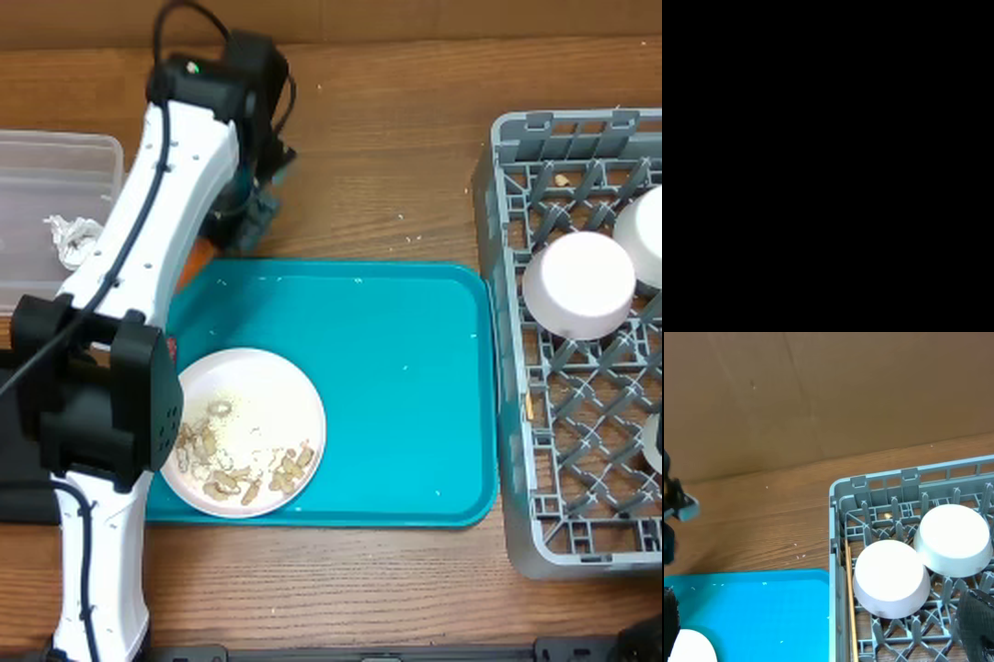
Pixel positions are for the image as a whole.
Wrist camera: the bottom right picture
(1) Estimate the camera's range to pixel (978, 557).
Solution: 43.4 cm
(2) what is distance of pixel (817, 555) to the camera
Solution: 59.2 cm
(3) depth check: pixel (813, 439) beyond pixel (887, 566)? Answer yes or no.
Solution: Yes
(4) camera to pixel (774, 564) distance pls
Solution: 60.2 cm
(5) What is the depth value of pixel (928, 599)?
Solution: 48.1 cm
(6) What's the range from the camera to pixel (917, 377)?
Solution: 61.6 cm
